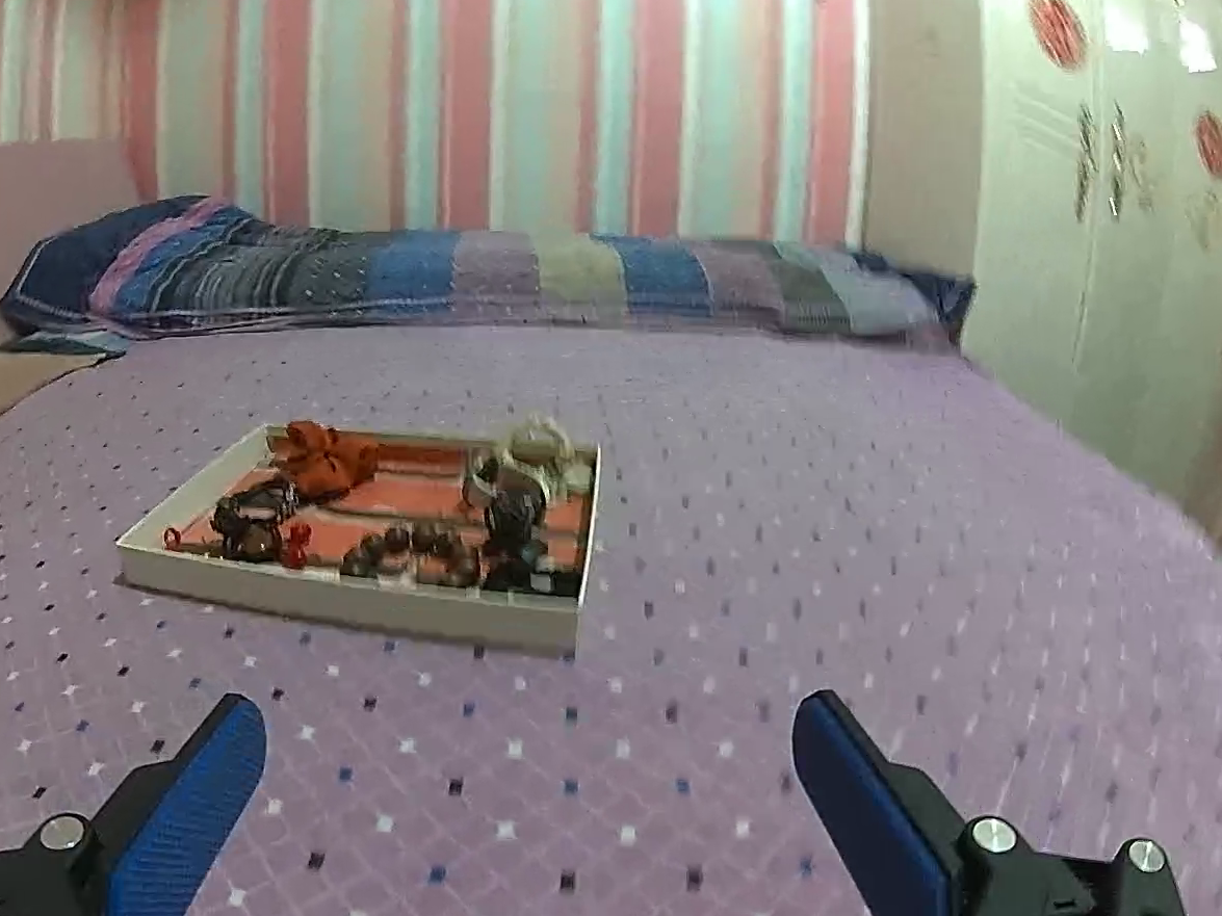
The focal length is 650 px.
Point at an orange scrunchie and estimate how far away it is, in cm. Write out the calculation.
Pixel: (323, 461)
Edge pixels: (281, 455), (373, 474)
Apparent span = √((373 − 281)² + (474 − 455)²) = 94 px
Real span ≈ 8.3 cm
Depth = focal length × real span / apparent span = 650 × 8.3 / 94 = 57.4 cm
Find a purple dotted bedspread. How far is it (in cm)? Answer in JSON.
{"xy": [855, 521], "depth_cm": 51.8}
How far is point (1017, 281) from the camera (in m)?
1.079
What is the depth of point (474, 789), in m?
0.280
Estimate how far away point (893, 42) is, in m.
1.188
